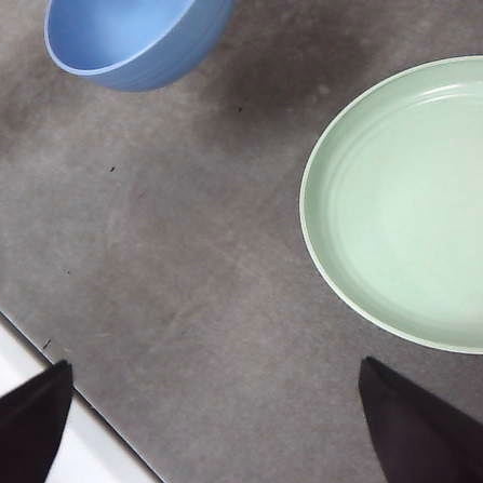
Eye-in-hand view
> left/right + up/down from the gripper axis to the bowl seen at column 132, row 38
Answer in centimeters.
Aligning the claw with the bowl seen at column 132, row 38 in the gripper's own frame takes 6.2 cm to the left and 9.3 cm up.
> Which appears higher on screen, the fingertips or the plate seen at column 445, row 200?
In the image, the plate seen at column 445, row 200 appears higher than the fingertips.
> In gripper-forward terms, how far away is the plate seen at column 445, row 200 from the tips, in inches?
Looks like 8.2 in.
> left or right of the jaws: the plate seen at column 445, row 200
From what I can see, right.
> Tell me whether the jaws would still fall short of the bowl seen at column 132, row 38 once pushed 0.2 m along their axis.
yes
